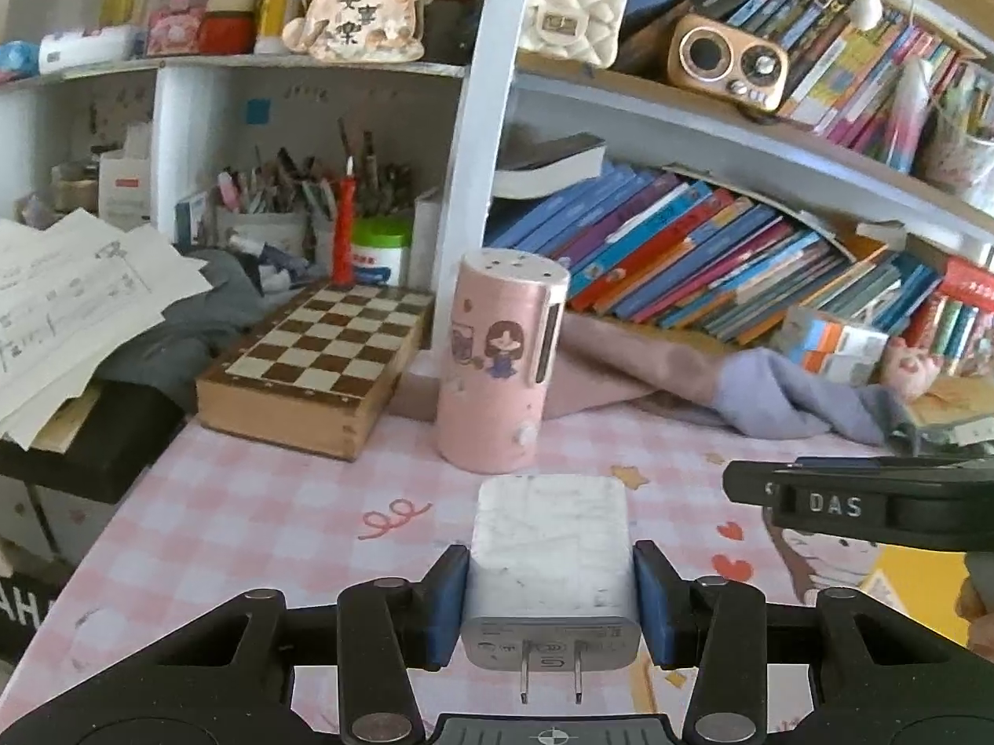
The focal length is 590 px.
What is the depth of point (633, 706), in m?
0.309
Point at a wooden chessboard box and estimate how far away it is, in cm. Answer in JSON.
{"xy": [311, 381], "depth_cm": 44.5}
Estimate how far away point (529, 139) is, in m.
0.795
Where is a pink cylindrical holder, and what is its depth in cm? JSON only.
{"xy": [512, 296], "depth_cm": 40.0}
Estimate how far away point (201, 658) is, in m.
0.073
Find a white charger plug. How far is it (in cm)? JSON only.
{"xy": [551, 590], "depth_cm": 12.2}
